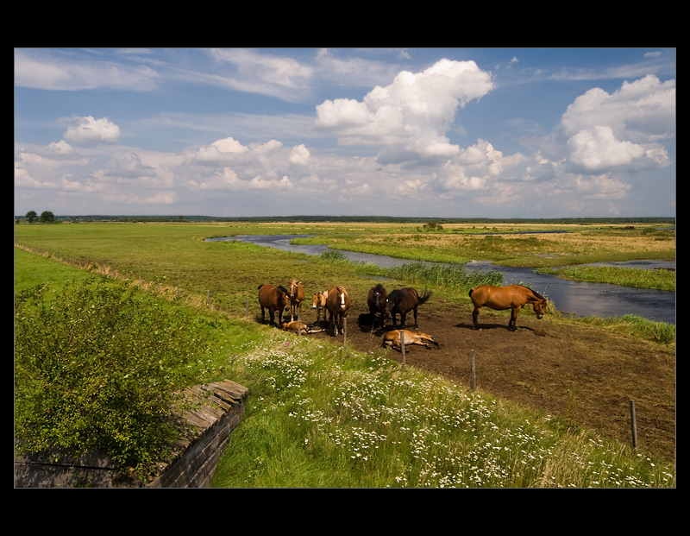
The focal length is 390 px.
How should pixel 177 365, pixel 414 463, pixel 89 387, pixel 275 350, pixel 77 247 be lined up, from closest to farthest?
pixel 89 387
pixel 177 365
pixel 414 463
pixel 275 350
pixel 77 247

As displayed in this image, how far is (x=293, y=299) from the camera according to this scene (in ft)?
57.1

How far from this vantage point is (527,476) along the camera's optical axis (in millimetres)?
6375

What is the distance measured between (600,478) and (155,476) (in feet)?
22.1

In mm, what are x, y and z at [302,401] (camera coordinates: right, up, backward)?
(-870, -2723, -8008)

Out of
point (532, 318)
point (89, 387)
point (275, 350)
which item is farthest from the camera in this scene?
point (532, 318)

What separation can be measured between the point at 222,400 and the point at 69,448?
2533 millimetres

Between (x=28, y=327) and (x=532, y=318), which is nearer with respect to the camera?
(x=28, y=327)

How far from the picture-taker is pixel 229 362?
32.6 feet

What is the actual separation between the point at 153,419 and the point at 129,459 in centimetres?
49

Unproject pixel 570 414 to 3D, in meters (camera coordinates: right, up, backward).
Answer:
(5.69, -3.70, -9.91)

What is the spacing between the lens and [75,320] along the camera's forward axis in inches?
187

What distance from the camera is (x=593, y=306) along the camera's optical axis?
86.7 feet

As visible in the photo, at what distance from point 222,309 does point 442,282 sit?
17.6 metres

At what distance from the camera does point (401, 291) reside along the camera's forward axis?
1750 cm

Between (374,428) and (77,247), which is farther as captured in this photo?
(77,247)

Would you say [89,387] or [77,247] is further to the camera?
[77,247]

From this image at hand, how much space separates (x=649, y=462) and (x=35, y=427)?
10162 mm

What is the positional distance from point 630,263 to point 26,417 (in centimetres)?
5609

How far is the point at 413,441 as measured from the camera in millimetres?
6980

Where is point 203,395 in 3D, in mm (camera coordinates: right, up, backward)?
(-2267, -2052, -6320)

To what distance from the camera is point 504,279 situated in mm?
36906

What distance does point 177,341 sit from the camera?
5215 mm
